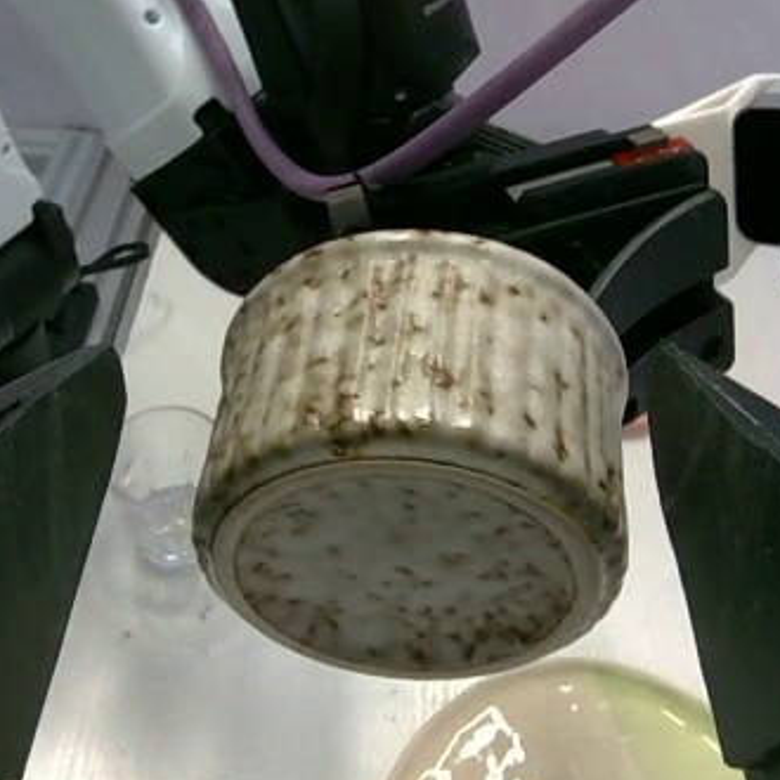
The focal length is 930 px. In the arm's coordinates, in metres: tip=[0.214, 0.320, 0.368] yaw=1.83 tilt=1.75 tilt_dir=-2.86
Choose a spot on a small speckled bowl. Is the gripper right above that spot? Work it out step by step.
Small speckled bowl: at (412, 514)
Where the gripper would land: (380, 370)
Gap right in the picture ~ 0.005 m
Gap up in the picture ~ -0.026 m
Picture right, in the arm's axes = (cos(yaw), sin(yaw)) = (cos(1.83), sin(1.83)) = (-0.256, 0.967)
Picture up, in the arm's axes = (-sin(yaw), cos(yaw)) = (-0.967, -0.256)
Move = gap right * picture right + gap up * picture up = 0.005 * (-0.256, 0.967) + (-0.026) * (-0.967, -0.256) = (0.024, 0.011) m
Target = tip + move = (0.214, 0.320) + (0.024, 0.011) = (0.238, 0.331) m
Length of the move = sqrt(0.024**2 + 0.011**2) = 0.026 m
Lined up (within 0.02 m)? 0.026 >= 0.02, so no
